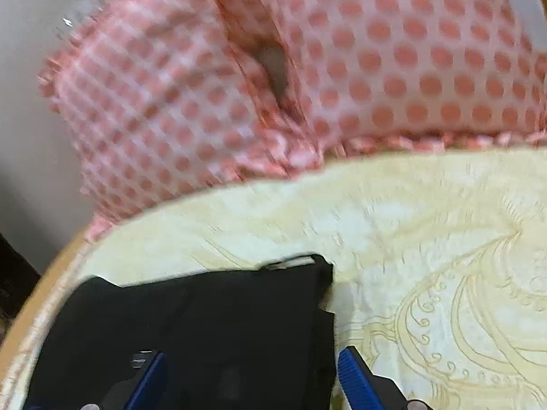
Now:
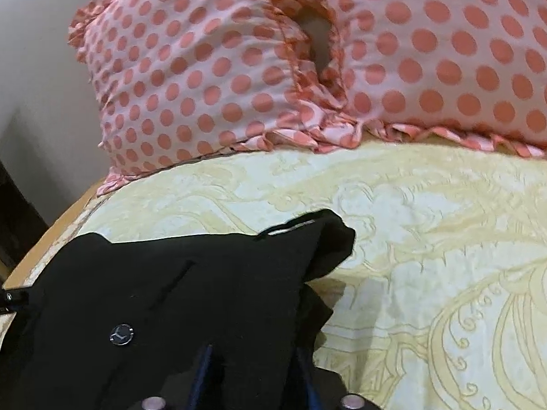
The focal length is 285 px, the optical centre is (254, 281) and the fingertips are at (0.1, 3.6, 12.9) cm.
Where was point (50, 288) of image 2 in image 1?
[63, 335]
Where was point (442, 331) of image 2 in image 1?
[405, 316]
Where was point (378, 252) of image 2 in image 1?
[347, 262]
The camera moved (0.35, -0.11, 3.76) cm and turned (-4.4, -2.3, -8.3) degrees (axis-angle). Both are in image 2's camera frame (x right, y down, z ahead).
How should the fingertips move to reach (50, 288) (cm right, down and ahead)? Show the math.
Same point in image 1: (63, 335)
Lens distortion: too large to triangulate
Depth: about 22.3 cm
Right of the camera: about -19.6 cm
Down from the camera: about 0.6 cm
From the fingertips = (right, down, depth) - fingertips = (-19.6, 0.6, 22.3) - (0.1, 3.6, 12.9) = (-19.7, -3.0, 9.4) cm
Would closing now pinch that exact spot? no
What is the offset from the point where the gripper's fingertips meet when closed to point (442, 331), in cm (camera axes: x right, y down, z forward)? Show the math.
Same point in image 1: (405, 316)
Lens distortion: too large to triangulate
Depth: about 11.6 cm
Right of the camera: about 9.3 cm
Down from the camera: about 2.4 cm
From the fingertips = (right, down, depth) - fingertips = (9.3, 2.4, 11.6) - (0.1, 3.6, 12.9) = (9.2, -1.2, -1.3) cm
Would closing now pinch that exact spot? no
